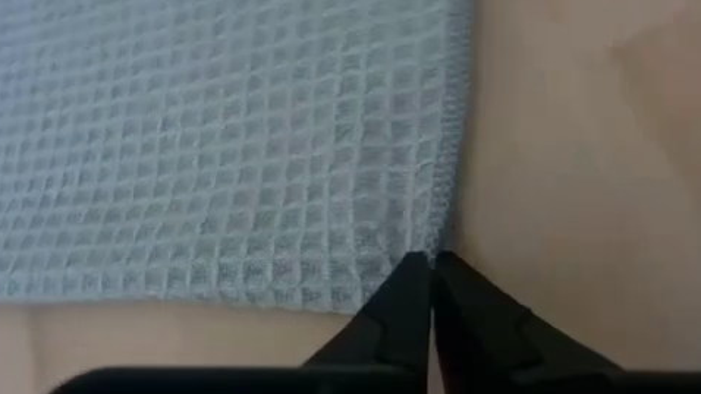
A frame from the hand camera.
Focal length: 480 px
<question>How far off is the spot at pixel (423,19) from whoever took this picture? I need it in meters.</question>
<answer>0.123 meters</answer>
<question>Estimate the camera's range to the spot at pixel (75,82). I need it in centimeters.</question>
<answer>16.7 centimeters</answer>
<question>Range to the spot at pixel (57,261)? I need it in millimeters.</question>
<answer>154 millimeters</answer>
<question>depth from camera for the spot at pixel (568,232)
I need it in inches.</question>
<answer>4.0 inches</answer>
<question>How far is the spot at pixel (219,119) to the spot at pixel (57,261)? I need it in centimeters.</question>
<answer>6.8 centimeters</answer>
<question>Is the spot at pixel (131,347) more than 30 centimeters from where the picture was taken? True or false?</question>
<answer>false</answer>
